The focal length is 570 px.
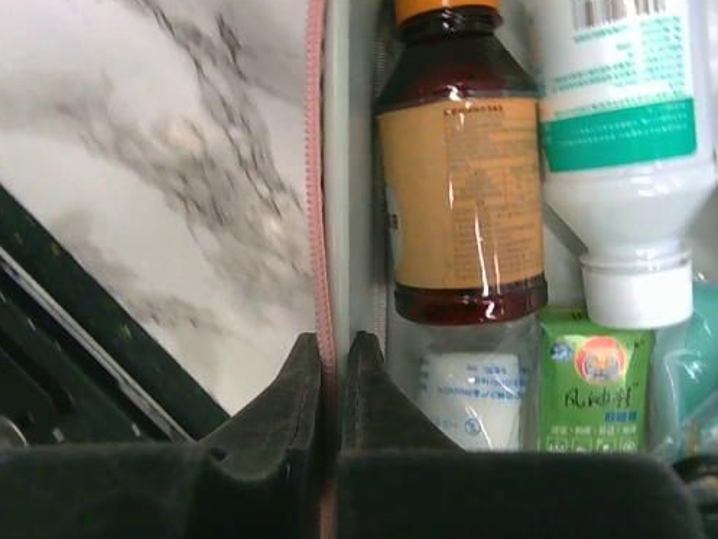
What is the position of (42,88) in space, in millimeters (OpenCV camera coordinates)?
(-116, -66, 208)

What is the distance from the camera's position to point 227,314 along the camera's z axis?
0.702 ft

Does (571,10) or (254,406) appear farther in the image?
(571,10)

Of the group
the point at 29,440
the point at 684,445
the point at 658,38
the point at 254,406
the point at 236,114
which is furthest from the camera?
the point at 29,440

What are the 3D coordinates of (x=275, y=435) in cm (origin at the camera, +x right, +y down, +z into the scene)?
(-1.2, 2.4, 8.2)

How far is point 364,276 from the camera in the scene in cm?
15.2

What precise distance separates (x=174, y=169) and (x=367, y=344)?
0.116 meters

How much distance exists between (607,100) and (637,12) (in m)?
0.021

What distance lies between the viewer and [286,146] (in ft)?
0.656

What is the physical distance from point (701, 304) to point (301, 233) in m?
0.130

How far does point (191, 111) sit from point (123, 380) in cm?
11.3

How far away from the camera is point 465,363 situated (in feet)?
0.536

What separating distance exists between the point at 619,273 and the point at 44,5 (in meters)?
0.213

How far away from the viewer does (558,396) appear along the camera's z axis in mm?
165

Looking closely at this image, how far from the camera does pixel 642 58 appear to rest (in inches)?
5.36

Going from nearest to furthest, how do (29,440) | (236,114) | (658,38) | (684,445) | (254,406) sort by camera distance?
1. (254,406)
2. (658,38)
3. (684,445)
4. (236,114)
5. (29,440)

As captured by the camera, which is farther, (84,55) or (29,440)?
(29,440)

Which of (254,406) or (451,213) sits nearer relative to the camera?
(254,406)

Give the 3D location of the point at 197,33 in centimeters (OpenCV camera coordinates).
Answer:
(-5.6, -8.2, 19.7)

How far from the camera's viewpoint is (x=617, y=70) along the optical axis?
13.8 cm

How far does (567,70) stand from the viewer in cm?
14.5

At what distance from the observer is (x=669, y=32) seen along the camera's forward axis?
0.443 feet

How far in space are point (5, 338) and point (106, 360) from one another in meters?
0.040
